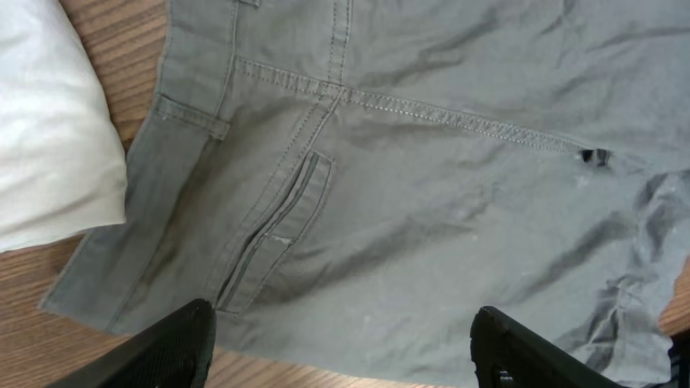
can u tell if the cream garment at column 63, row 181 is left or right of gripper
Left.
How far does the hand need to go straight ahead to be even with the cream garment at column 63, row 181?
8.6 cm.
